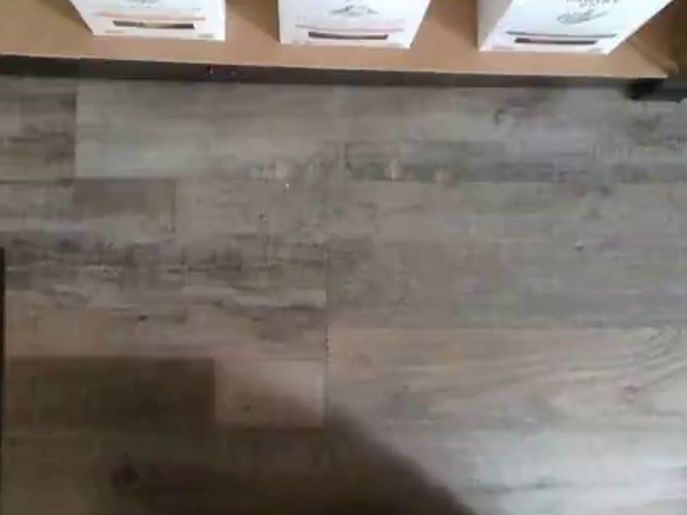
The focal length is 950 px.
Tell me if point [432, 110] is nearer to the camera than 70 centimetres.
a. Yes
b. No
=> b. No
Please compute the straight-line distance between point [5, 363] and point [442, 268].
a. 30.2 centimetres
b. 60.4 centimetres
c. 42.7 centimetres
=> c. 42.7 centimetres
Range to point [5, 363]?
a. 41.4 centimetres
b. 90.2 centimetres
c. 19.0 centimetres
d. 8.7 centimetres
=> b. 90.2 centimetres
Find the real distance, not the image one, between point [290, 509] and point [589, 252].
a. 79.5 centimetres
b. 166.6 centimetres
c. 38.0 centimetres
d. 18.1 centimetres
=> c. 38.0 centimetres
Point [432, 110] to point [60, 436], how far?
a. 173.6 centimetres
b. 47.6 centimetres
c. 112.8 centimetres
d. 73.3 centimetres
=> b. 47.6 centimetres
Which of these is closer to the viewer: point [648, 11] or point [60, 436]?
a. point [60, 436]
b. point [648, 11]
=> b. point [648, 11]
Depth estimate for point [290, 509], please.
a. 152.0 centimetres
b. 255.3 centimetres
c. 53.9 centimetres
d. 90.5 centimetres
=> d. 90.5 centimetres
please estimate depth for point [589, 252]
a. 94.2 centimetres
b. 319.4 centimetres
c. 173.4 centimetres
d. 588.2 centimetres
=> a. 94.2 centimetres
